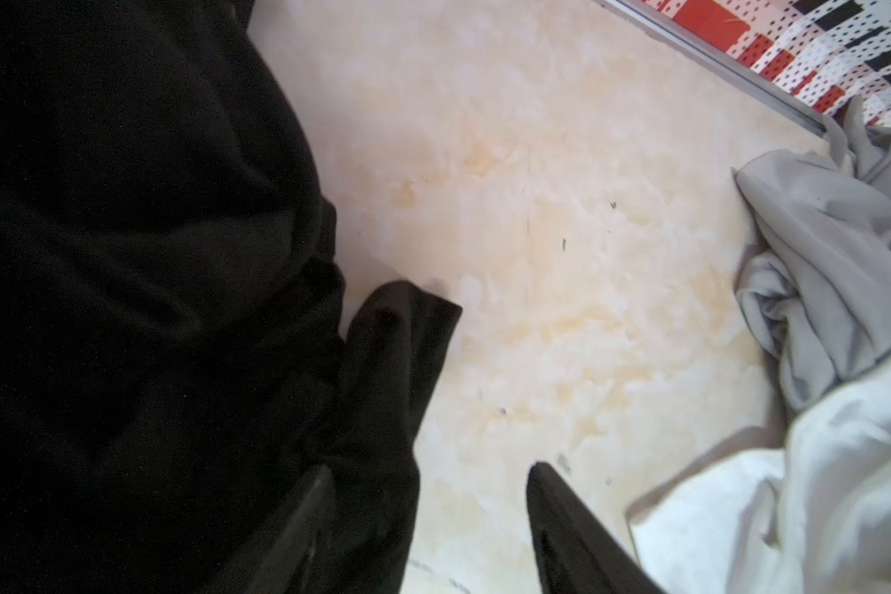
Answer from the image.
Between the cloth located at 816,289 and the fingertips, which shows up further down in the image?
The fingertips
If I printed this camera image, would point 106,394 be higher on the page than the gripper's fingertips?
Yes
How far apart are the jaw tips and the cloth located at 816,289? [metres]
Around 0.290 meters
